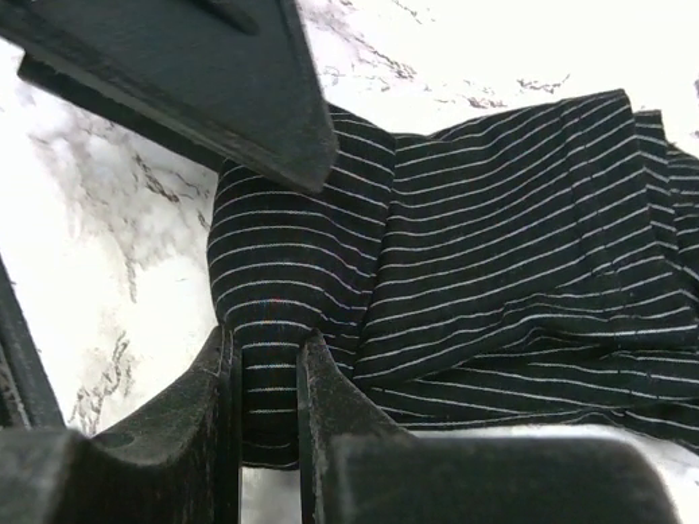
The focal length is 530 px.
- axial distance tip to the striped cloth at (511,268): 21 millimeters
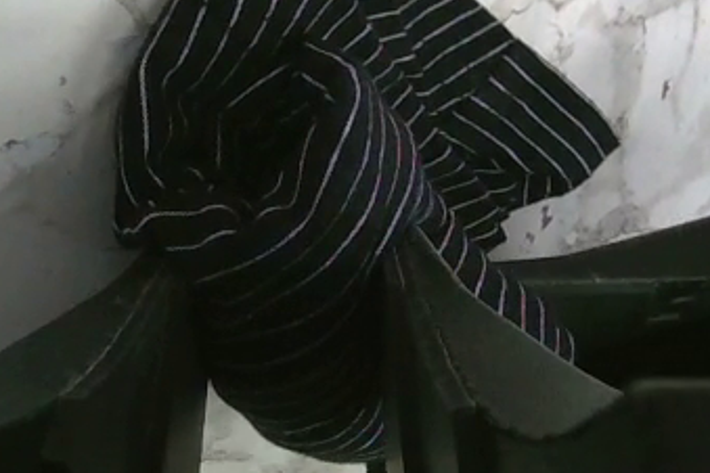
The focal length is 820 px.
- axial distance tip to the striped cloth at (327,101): 12 millimeters
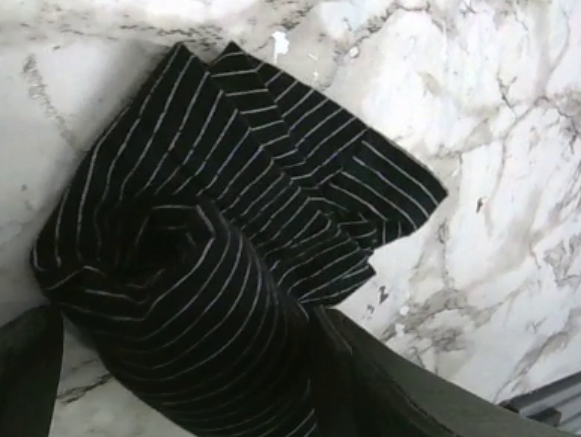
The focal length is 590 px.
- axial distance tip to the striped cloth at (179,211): 20 millimeters
